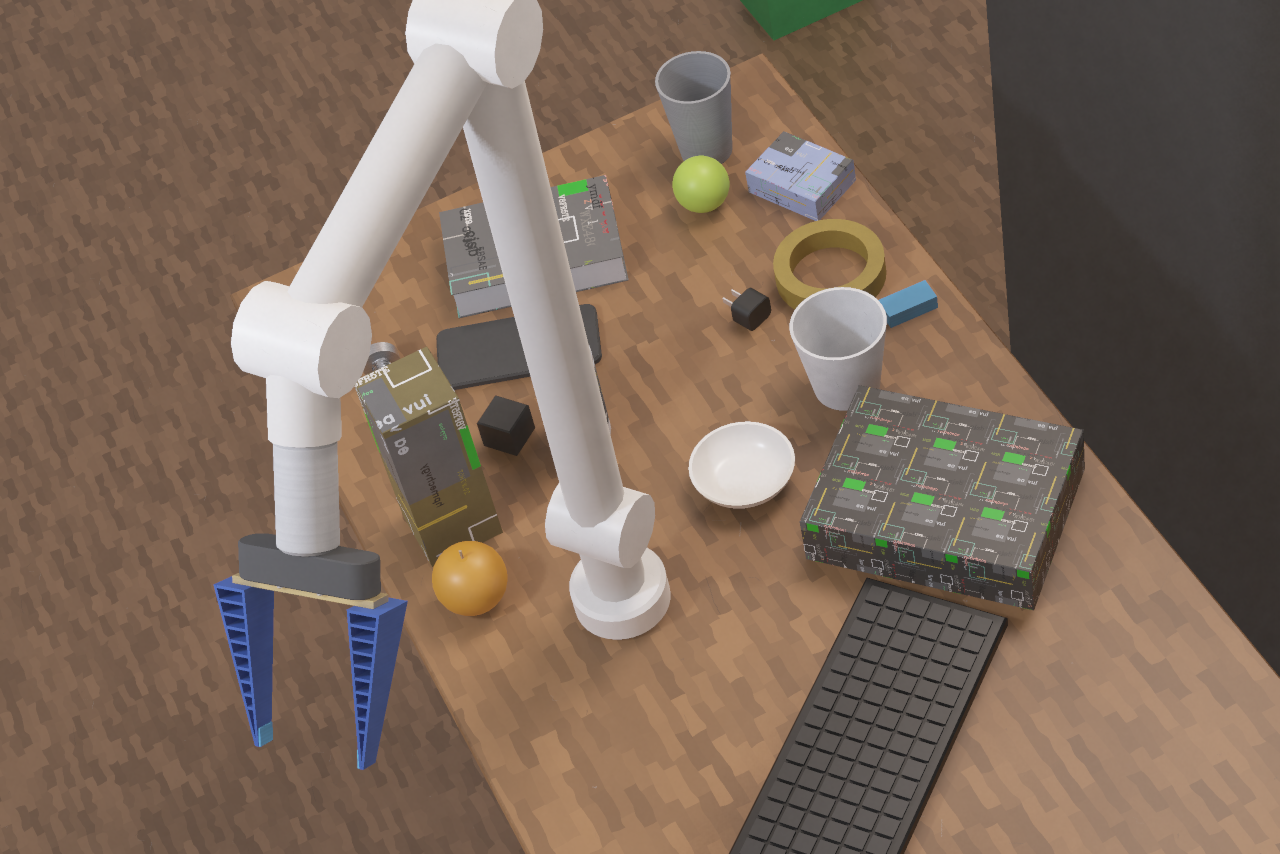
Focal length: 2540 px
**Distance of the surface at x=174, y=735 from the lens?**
The surface at x=174, y=735 appears at a camera distance of 10.5 feet.

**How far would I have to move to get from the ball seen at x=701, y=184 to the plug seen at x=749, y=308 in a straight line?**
The Euclidean distance from the ball seen at x=701, y=184 to the plug seen at x=749, y=308 measures 0.5 feet.

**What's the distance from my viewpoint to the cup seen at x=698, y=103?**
From the lens, the cup seen at x=698, y=103 is about 8.2 feet away.

